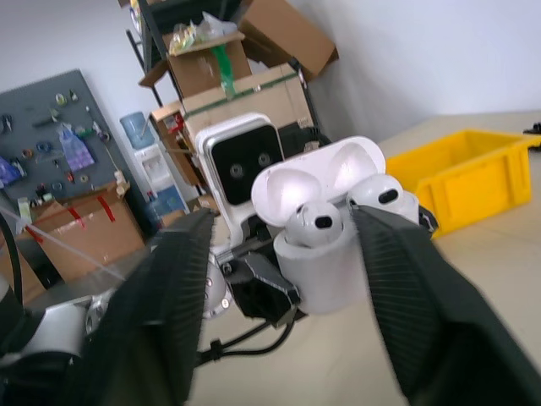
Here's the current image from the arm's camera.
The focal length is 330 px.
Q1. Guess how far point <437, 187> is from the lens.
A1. About 14.8 inches

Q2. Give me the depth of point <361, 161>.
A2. About 4.7 inches

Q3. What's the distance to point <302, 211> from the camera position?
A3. About 4.5 inches

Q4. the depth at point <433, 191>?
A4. About 14.9 inches

